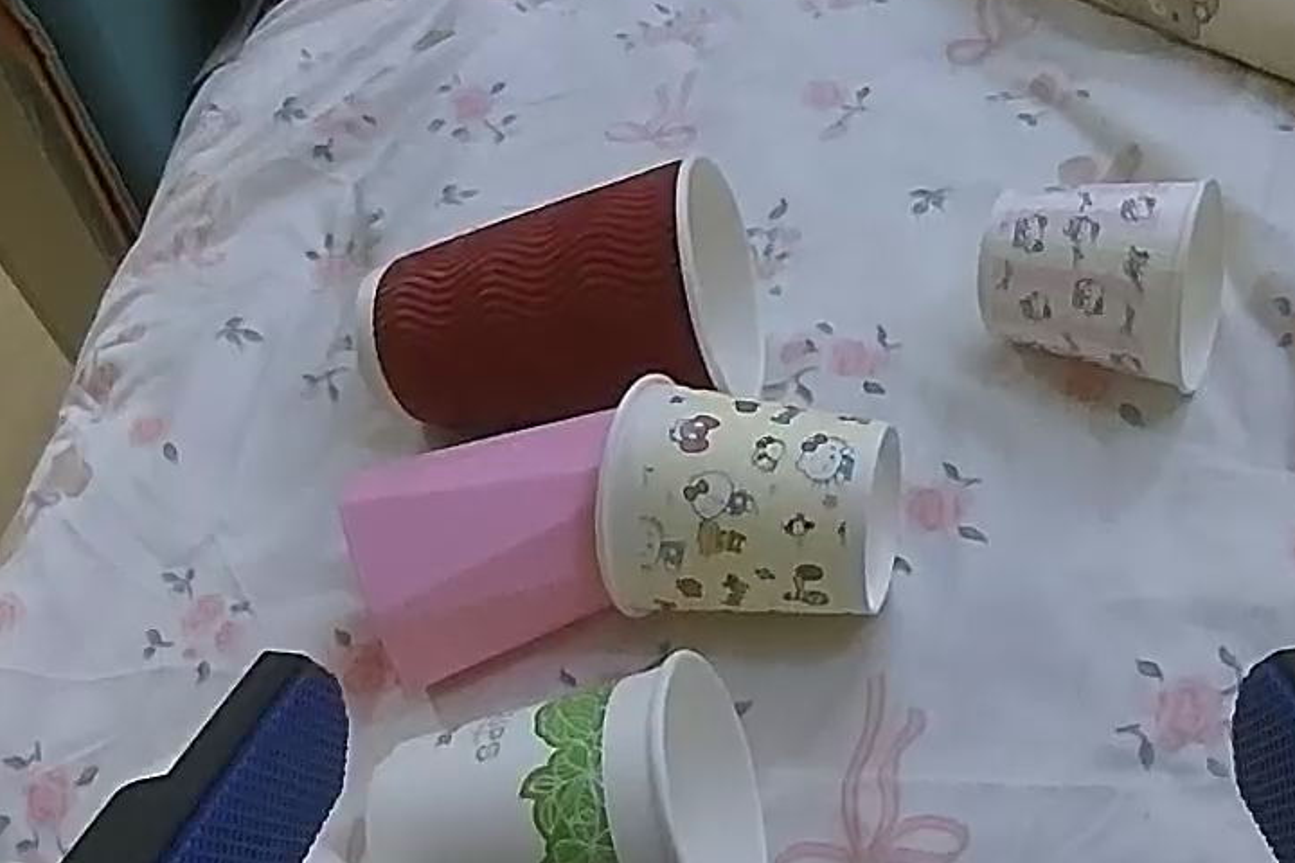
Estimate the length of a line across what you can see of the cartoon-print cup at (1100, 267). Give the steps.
True size ~ 5.7 cm
Edge pixels: (1100, 184), (1100, 364)
Size in the image = 364 - 184 = 180 px
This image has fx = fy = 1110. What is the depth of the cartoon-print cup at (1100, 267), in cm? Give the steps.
Depth = focal length * true size / size in the image = 1110 * 5.7 / 180 = 35.1 cm
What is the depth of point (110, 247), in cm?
58.4
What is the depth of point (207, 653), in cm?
32.8
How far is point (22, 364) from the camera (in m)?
1.317
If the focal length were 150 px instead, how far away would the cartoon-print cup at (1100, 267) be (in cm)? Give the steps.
Depth = focal length * true size / size in the image = 150 * 5.7 / 180 = 4.8 cm
